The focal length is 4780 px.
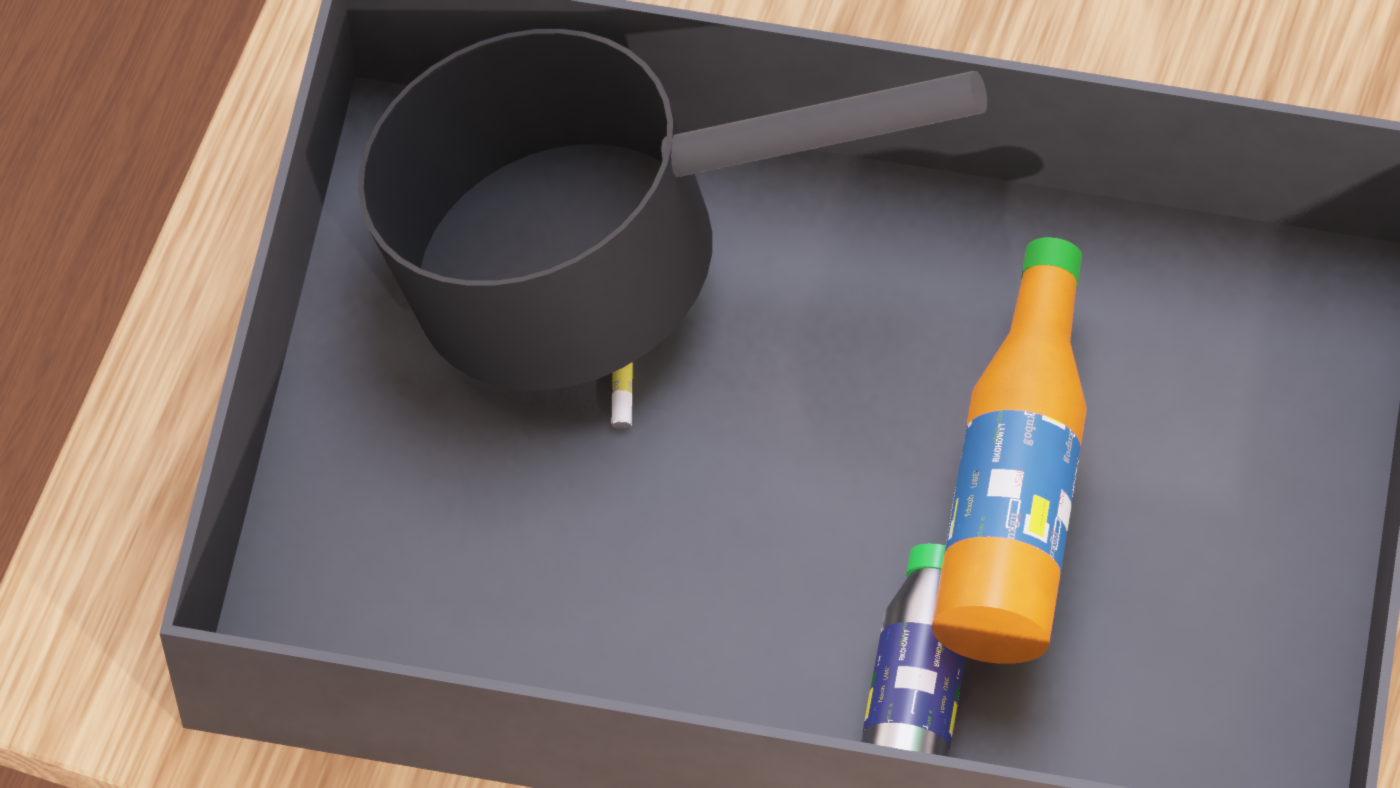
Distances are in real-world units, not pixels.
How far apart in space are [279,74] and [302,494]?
26.0cm

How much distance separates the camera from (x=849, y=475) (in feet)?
8.288

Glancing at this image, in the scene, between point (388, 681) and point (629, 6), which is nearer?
point (388, 681)

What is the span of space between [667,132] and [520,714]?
318mm

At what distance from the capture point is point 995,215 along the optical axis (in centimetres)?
259.7

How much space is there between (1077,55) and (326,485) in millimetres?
485

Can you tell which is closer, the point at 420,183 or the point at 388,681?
the point at 388,681

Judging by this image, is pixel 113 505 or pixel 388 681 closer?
pixel 388 681

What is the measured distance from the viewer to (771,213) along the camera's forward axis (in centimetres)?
259.8

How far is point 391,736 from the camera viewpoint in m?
2.422

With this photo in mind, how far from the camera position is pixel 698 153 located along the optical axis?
2453 millimetres

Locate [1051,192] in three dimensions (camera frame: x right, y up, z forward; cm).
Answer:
(19.1, 11.0, 260.3)

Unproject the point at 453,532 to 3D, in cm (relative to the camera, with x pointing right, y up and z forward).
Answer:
(-12.9, -7.3, 251.1)

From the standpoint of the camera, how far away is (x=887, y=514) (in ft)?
8.254

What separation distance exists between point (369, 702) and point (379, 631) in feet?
0.338

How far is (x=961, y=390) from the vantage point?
100.35 inches

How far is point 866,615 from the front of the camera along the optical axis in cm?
249.0

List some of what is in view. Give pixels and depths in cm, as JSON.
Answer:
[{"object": "bottle", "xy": [1017, 475], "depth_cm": 242.7}]
